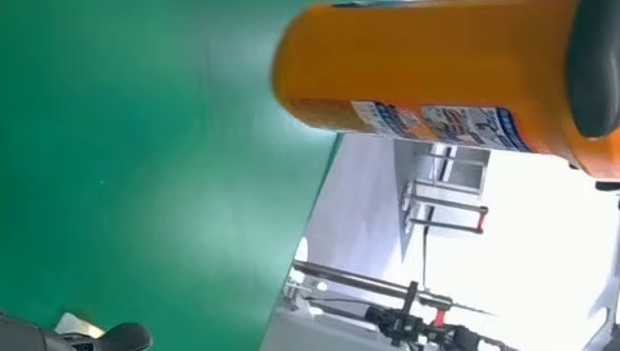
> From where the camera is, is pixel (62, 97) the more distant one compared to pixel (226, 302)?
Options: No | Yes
No
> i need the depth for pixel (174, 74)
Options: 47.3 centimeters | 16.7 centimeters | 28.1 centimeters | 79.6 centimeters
47.3 centimeters
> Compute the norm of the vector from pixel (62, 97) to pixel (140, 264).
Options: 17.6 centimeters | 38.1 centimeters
17.6 centimeters
